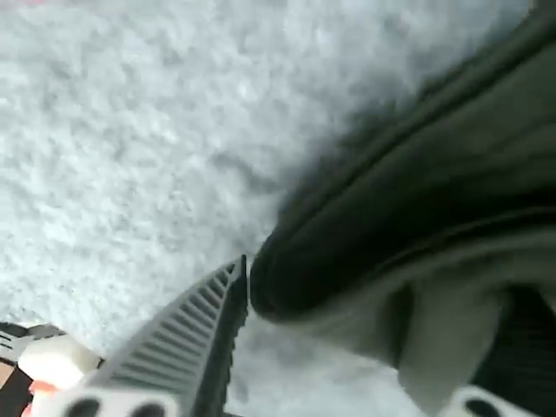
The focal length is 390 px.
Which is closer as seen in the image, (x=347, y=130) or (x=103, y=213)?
(x=347, y=130)

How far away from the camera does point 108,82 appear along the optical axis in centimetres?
11.2

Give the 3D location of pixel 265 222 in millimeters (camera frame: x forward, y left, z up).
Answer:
(130, 1, -6)

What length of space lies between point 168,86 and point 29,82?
0.048 meters

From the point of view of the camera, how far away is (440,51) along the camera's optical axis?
0.093 m

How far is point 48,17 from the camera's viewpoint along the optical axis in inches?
4.06

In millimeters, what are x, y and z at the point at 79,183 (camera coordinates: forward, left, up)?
(147, 70, 8)

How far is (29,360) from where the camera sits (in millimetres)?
222

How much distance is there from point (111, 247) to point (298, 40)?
11.8 cm

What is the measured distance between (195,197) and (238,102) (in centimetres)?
4.2

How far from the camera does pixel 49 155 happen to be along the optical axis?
14.1 cm

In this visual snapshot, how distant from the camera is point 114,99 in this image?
116 mm

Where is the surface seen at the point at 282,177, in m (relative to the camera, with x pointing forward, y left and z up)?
(0.120, -0.004, 0.009)

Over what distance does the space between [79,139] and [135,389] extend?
8.7cm

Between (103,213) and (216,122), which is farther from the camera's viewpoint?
(103,213)

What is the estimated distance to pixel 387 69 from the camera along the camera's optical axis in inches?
3.78

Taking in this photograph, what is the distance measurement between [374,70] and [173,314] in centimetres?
7.8

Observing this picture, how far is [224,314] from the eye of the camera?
10.2cm

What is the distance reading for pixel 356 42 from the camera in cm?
9.2

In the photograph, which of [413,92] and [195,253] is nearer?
[413,92]
